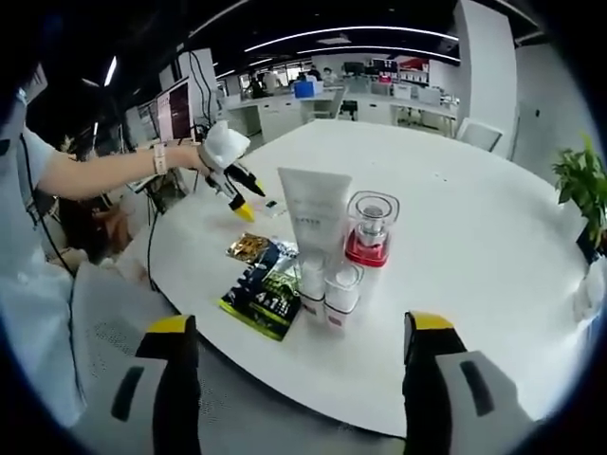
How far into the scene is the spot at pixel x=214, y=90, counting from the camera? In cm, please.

306.9

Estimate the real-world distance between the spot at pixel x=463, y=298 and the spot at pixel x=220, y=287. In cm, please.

38.3

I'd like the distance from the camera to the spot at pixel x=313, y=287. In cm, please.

17.1

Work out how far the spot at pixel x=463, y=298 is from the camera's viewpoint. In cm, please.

21.3

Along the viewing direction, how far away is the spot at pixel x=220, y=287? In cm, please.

29.6

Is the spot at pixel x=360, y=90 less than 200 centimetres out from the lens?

no

